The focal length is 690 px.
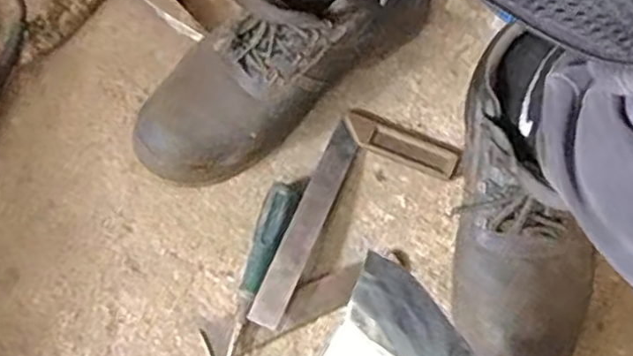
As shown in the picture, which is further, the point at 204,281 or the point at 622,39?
the point at 204,281

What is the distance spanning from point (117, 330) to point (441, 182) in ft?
1.020

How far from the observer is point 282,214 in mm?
593

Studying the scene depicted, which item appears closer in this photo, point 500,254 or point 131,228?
point 500,254

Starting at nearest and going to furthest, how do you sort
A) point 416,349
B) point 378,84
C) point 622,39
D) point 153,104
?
point 622,39 → point 416,349 → point 153,104 → point 378,84

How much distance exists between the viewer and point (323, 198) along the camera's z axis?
603 mm

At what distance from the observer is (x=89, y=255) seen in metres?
0.608

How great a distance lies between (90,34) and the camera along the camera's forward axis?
2.242 feet

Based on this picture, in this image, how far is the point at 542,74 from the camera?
1.566ft

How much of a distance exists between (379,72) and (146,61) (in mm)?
220

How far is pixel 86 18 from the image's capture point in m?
0.680

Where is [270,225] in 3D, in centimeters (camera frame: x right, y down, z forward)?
(-3.9, 4.1, 58.9)

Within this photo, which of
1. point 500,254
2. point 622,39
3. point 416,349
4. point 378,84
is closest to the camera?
point 622,39

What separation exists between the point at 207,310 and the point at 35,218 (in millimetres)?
174

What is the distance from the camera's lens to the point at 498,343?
1.693 feet

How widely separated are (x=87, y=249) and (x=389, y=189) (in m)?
0.272

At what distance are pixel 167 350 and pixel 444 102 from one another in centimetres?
33.6

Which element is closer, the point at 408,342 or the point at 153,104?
the point at 408,342

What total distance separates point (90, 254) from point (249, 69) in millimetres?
214

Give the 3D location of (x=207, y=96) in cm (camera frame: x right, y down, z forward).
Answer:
(-9.0, -6.7, 58.4)

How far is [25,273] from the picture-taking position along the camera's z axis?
603 millimetres

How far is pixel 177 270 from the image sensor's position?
1.980 ft

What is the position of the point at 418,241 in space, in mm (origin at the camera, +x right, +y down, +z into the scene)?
(91, 56, 606)
